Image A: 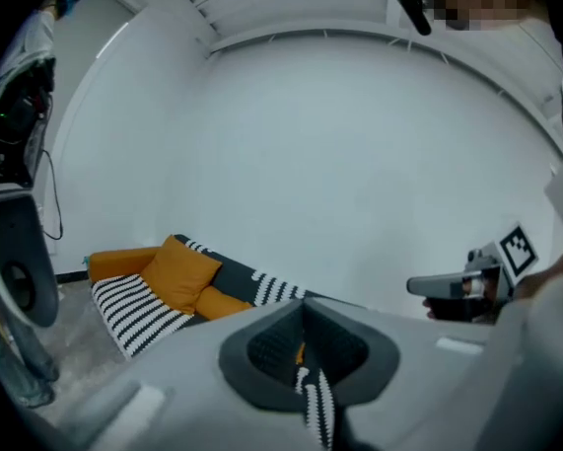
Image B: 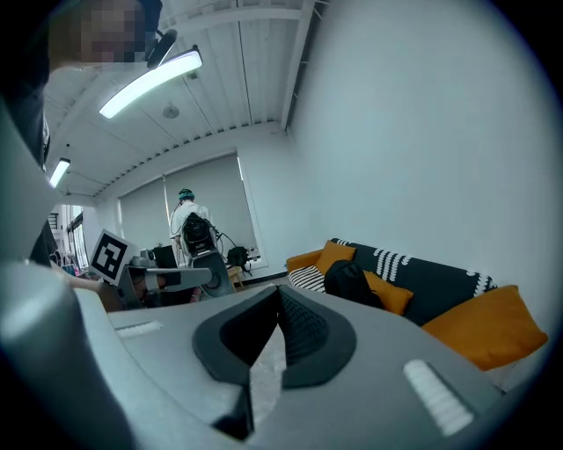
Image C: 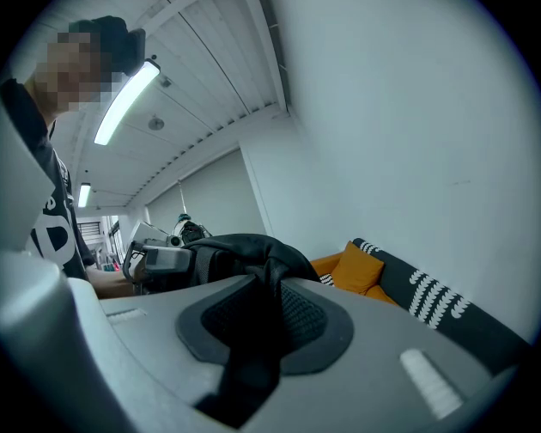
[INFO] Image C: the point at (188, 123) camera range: 155.5 cm.
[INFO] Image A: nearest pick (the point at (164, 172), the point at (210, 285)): The point at (210, 285).
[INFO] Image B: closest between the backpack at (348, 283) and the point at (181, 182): The backpack at (348, 283).
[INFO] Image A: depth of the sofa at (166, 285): 70.9 cm.
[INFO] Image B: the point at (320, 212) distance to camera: 178.4 cm.
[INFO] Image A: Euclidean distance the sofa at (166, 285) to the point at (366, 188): 121.4 cm.
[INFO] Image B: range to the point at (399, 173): 59.4 cm.
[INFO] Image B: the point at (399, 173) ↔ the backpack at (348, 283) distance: 68.3 cm.
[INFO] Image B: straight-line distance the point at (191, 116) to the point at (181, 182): 129.8 cm.
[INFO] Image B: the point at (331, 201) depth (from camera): 144.5 cm.
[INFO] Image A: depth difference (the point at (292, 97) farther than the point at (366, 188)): 15.5 cm.
